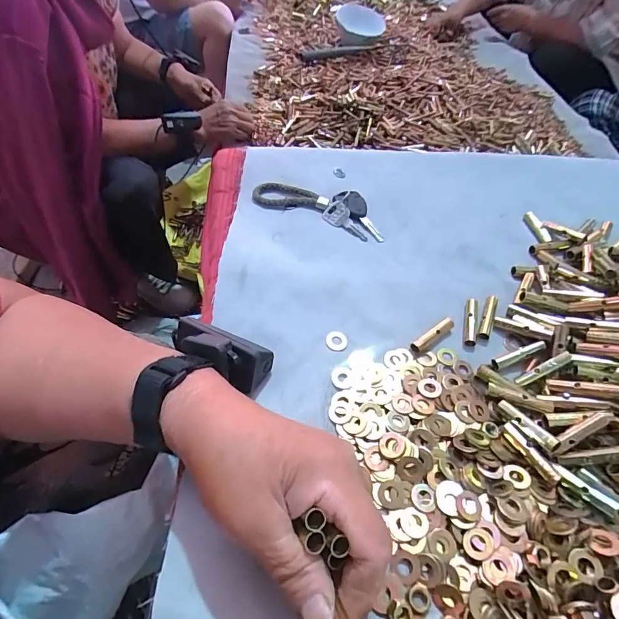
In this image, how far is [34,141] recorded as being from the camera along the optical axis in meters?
0.670

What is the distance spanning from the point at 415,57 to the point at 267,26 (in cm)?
47.1

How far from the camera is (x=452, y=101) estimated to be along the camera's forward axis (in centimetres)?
90.9

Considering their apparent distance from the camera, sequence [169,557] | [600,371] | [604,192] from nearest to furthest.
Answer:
[169,557] < [600,371] < [604,192]

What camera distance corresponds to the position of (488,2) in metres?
1.690

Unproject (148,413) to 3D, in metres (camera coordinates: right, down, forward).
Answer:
(-0.089, 0.058, 0.214)

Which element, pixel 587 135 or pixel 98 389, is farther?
pixel 587 135

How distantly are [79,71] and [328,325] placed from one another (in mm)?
641

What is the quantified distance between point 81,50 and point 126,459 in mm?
667

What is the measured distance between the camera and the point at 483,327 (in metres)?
0.323

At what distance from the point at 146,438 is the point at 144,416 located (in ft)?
0.041

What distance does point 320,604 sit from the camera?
0.173 metres

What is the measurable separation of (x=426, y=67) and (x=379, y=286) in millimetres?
1018

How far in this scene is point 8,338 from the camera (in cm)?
25.5

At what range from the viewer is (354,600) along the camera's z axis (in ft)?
0.570

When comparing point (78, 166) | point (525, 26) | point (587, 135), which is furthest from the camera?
point (525, 26)

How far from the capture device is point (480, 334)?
0.319 m

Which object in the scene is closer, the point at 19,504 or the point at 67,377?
the point at 67,377

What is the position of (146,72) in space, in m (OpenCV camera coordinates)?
(-0.405, -0.586, 0.956)

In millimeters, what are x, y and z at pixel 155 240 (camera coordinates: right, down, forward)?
(-311, -138, 776)

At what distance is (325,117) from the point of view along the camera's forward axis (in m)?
0.849

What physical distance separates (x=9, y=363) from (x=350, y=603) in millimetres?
244
